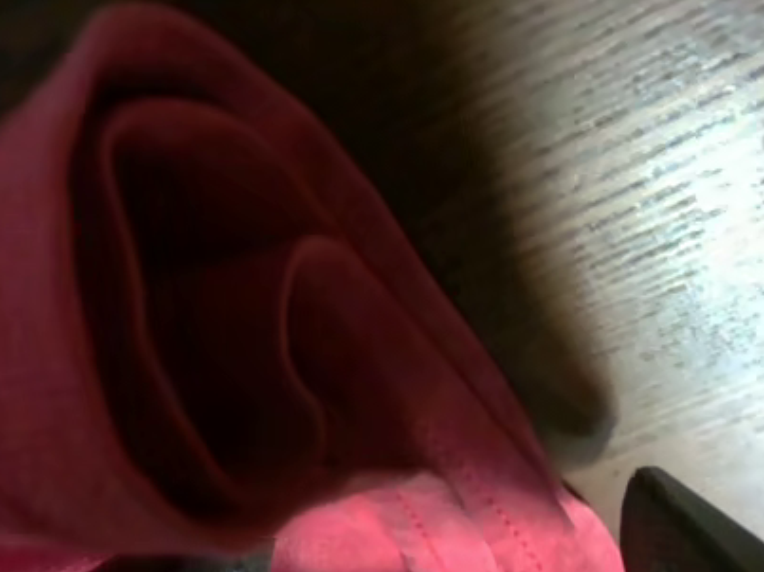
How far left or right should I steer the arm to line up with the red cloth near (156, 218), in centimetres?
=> Left 3.1 cm
